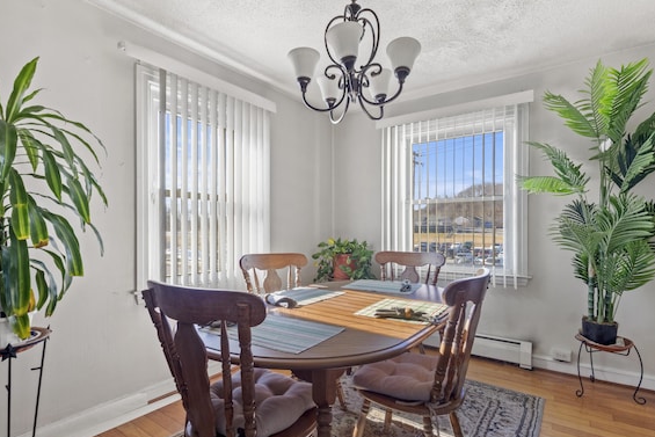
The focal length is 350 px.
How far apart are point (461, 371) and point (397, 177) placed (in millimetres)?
2290

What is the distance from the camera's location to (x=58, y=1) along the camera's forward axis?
1860mm

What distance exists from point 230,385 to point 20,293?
0.86 metres

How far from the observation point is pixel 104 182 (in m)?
2.04

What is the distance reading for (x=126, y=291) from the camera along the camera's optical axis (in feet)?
6.97

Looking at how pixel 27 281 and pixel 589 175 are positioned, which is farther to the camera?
pixel 589 175

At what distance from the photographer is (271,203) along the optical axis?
3.20m

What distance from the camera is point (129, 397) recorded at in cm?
210

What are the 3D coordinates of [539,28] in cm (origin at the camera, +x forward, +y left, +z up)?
(230, -137, 123)

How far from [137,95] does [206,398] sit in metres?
1.91

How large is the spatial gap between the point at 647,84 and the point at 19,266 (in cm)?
376

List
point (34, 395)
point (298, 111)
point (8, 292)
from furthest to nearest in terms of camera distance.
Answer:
point (298, 111) > point (34, 395) > point (8, 292)

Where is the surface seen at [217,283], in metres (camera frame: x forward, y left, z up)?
(2.62, 0.84, -0.49)

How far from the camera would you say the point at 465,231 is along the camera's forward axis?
3132 millimetres

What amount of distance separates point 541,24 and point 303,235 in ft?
8.26

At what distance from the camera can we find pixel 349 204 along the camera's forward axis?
3.85m

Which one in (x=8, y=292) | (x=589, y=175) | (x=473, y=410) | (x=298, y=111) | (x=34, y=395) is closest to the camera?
(x=8, y=292)

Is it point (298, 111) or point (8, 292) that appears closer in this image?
point (8, 292)

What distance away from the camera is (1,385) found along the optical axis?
1639 mm

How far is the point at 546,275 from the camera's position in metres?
2.82

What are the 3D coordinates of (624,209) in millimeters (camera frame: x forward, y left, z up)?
(2225, -1854, 57)

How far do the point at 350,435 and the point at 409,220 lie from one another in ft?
6.74

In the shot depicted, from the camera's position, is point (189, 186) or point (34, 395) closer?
point (34, 395)
